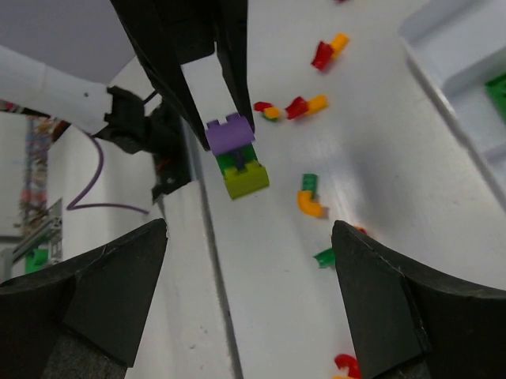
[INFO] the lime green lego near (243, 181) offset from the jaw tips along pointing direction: 6 cm
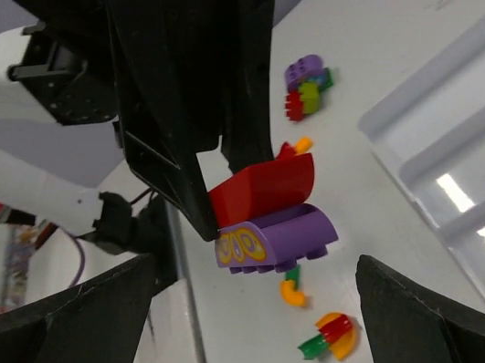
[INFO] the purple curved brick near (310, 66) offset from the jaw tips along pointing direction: 41 cm
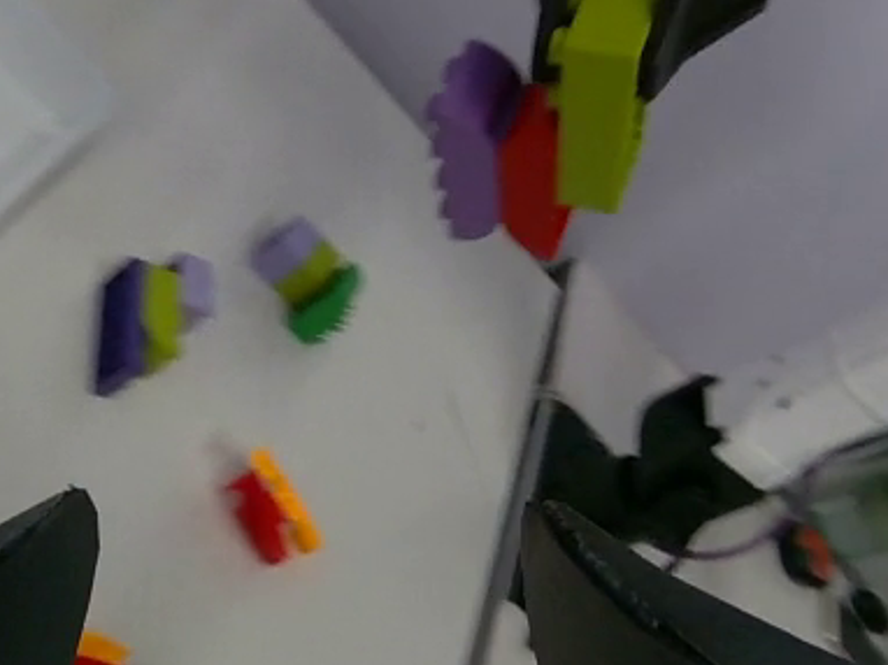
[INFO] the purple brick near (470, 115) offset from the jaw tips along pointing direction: 16 cm
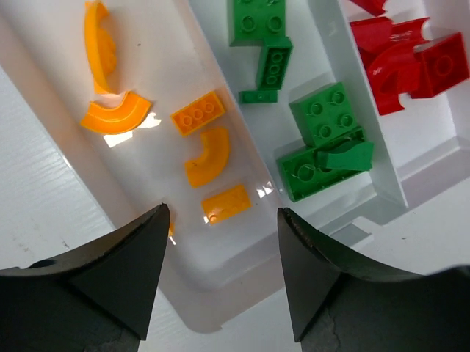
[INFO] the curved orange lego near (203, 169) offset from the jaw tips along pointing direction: 5 cm
